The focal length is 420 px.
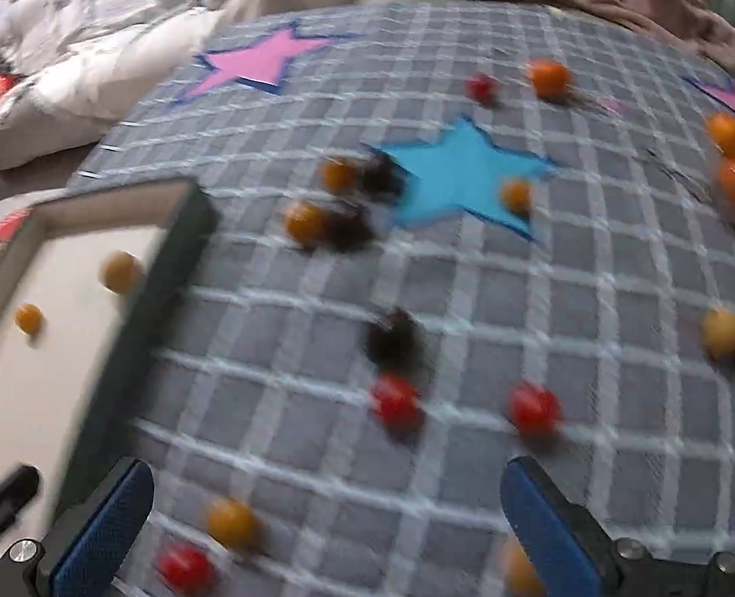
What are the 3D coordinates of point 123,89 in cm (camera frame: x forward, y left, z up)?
(102.8, 74.1, 69.1)

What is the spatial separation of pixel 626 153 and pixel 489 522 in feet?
0.881

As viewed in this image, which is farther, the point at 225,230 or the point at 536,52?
the point at 536,52

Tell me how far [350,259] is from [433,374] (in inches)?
3.17

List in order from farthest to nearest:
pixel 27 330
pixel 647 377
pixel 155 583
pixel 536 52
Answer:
pixel 536 52 > pixel 27 330 > pixel 647 377 > pixel 155 583

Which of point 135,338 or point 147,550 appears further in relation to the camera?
point 135,338

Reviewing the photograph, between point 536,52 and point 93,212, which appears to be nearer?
point 93,212

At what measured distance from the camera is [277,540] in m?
0.150

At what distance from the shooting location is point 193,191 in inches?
9.44

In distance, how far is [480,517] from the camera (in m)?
0.146

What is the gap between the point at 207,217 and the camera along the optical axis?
0.260 m

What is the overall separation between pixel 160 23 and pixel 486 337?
55.22 inches

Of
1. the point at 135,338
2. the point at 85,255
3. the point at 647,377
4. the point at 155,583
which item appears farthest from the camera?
the point at 85,255

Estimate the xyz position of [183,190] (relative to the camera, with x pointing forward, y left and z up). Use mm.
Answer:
(254, 121, 76)

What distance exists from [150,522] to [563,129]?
365 millimetres

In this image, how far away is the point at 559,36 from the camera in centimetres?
37.4

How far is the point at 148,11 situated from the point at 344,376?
183.3 cm

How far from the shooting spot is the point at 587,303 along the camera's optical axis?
19.2cm

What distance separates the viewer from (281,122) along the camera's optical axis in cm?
32.2

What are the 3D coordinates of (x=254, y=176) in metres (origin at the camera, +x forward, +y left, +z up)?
(0.285, 0.080, 0.091)

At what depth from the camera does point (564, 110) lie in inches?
11.23

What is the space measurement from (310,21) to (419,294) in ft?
1.562

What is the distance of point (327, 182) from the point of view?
10.04 inches
